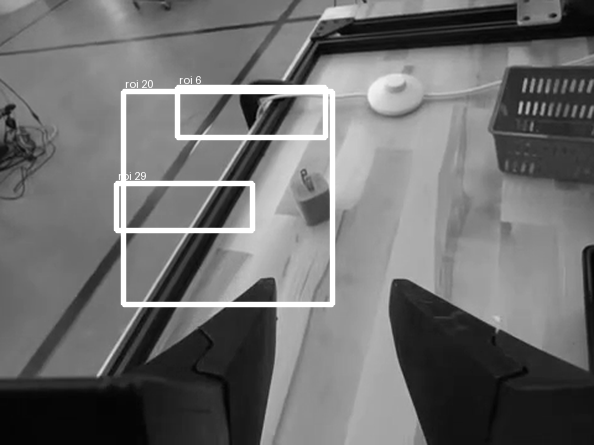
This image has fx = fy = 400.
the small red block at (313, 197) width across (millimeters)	35
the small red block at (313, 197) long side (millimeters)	55
